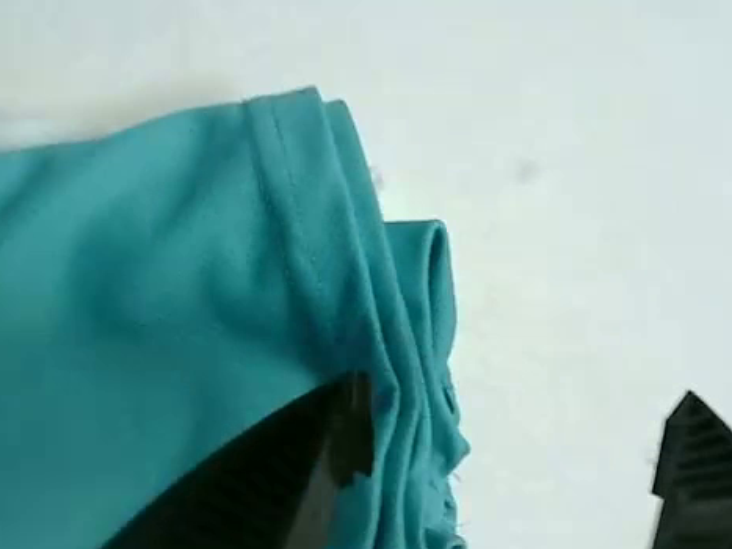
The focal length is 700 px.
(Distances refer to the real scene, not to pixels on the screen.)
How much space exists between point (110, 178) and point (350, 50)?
0.096 metres

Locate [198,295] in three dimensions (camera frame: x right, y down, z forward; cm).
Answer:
(-4.1, 0.5, 17.7)

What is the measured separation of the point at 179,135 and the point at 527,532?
0.517 ft

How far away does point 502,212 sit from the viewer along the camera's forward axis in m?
0.241

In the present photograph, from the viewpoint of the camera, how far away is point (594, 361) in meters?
0.238

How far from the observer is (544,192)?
0.247 metres

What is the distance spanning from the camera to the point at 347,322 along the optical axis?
0.168 metres

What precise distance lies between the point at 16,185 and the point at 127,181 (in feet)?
0.085

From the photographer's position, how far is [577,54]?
0.263m

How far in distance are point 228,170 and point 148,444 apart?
0.226 ft

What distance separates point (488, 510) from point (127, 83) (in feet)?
0.559

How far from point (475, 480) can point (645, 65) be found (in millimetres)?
171

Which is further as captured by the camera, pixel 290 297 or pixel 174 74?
pixel 174 74

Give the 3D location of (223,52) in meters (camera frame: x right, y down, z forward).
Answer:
(-0.045, -0.070, 0.228)

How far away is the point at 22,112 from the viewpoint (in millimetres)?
209

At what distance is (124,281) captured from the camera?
17.7 cm

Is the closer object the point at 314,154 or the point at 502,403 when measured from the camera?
the point at 314,154

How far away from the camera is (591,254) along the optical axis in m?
0.247

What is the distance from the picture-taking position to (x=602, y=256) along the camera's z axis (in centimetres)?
24.8

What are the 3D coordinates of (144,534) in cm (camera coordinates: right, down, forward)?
(-2.8, 3.3, 9.1)

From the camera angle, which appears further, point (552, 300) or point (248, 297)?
point (552, 300)
